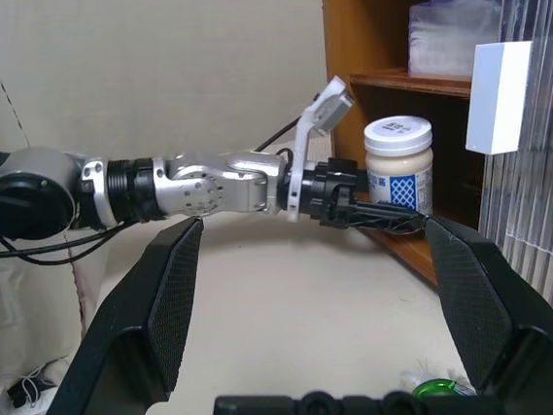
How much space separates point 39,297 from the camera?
98.2 centimetres

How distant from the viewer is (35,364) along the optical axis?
1038 mm

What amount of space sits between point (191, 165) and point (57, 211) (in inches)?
4.46

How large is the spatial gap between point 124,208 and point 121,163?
4.0 centimetres

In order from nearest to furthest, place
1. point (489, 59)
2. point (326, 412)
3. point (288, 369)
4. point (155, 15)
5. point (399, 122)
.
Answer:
point (326, 412) → point (489, 59) → point (288, 369) → point (399, 122) → point (155, 15)

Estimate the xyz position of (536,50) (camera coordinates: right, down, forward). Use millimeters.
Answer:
(126, -76, 181)

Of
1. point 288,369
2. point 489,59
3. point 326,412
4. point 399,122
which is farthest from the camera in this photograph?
point 399,122

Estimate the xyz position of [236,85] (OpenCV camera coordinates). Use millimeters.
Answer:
(-96, -290, 906)

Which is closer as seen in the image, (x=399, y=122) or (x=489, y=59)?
(x=489, y=59)

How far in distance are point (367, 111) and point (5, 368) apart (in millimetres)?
1163

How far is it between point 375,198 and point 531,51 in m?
0.18

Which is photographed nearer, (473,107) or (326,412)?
(326,412)

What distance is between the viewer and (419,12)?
0.29 meters

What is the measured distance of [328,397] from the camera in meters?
0.06

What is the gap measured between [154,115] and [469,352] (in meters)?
0.92

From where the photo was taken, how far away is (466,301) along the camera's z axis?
0.08 meters

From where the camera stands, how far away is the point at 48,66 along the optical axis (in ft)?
2.70

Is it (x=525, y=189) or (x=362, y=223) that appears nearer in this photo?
(x=525, y=189)

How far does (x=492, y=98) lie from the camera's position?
0.19 m

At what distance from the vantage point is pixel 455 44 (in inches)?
10.85

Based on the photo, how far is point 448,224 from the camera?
99 mm

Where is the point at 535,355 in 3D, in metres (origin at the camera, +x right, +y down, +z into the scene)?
(0.045, 0.026, 0.065)

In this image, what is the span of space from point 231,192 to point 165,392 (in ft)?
0.90
